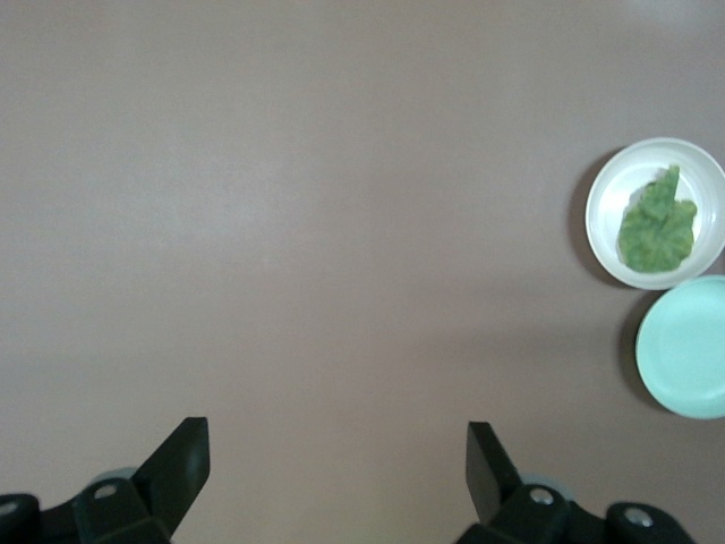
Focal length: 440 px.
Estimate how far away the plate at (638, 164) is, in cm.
58.3
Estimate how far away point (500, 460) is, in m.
0.122
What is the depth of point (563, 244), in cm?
60.5
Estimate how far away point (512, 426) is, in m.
0.628
